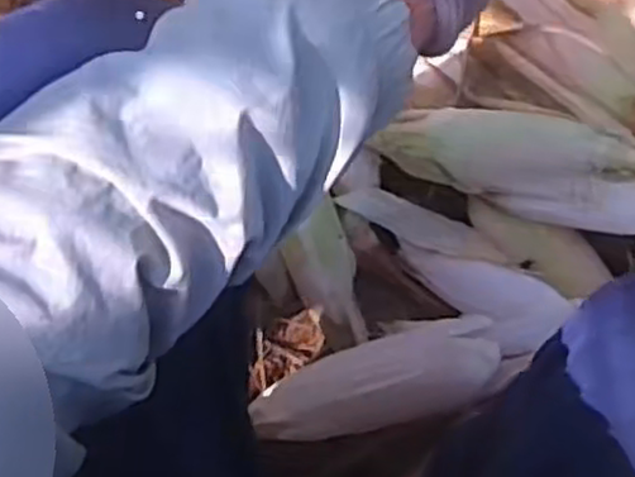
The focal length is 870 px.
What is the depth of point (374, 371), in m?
0.674
